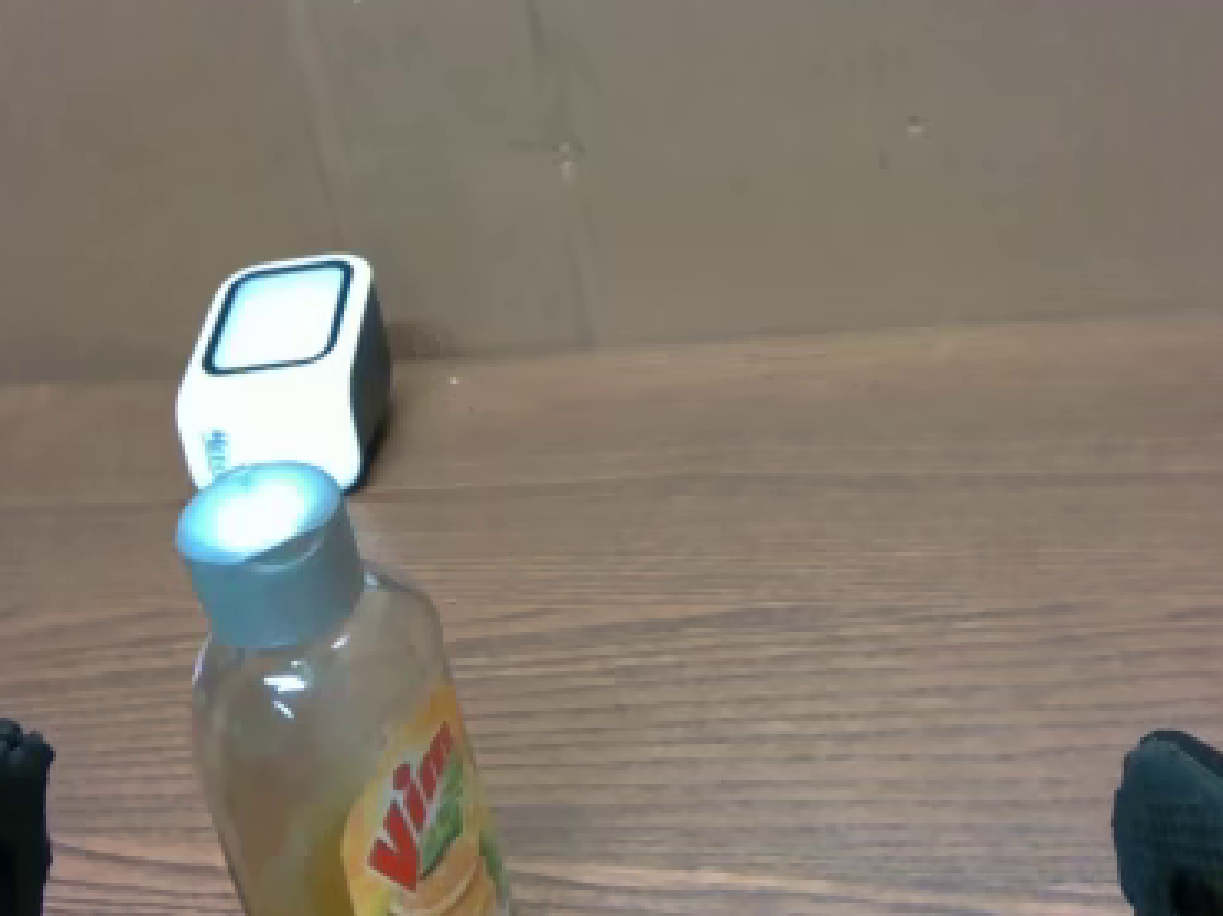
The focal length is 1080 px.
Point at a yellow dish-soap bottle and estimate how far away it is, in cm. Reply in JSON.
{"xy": [332, 739], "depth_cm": 21.2}
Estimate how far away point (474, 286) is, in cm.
66.2
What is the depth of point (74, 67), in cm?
65.0
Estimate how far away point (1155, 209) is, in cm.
56.1
